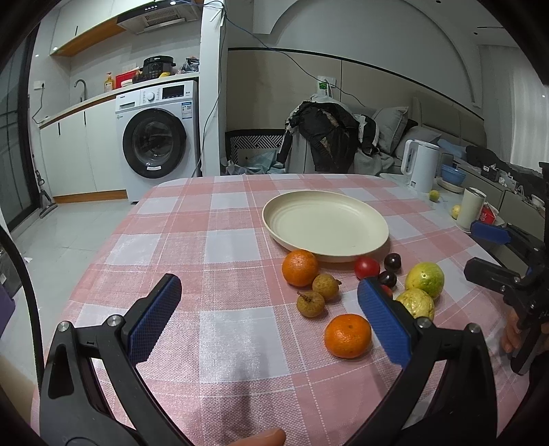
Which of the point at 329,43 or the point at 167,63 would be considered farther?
the point at 329,43

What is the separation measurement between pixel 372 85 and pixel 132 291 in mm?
2377

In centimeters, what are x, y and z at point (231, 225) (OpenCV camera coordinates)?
(-6.2, 1.8, 34.1)

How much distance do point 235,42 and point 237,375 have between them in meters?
2.15

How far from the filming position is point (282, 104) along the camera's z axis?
1.73 metres

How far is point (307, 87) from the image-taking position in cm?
167.3

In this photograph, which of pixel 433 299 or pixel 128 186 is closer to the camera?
pixel 433 299

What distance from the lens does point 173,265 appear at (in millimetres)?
249

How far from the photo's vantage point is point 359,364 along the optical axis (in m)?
0.14

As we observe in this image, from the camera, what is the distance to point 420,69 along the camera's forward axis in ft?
5.16

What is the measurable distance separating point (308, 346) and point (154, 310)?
0.14 metres

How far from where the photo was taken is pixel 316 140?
1.08 metres

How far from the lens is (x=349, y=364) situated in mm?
139

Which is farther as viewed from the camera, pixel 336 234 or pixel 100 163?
pixel 100 163

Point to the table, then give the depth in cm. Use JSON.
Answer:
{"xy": [226, 329], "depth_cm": 17.5}

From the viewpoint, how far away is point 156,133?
1.34 meters

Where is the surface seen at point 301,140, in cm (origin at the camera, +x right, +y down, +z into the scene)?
(19.9, -46.2, 124.1)

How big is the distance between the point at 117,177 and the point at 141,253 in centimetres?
162.5
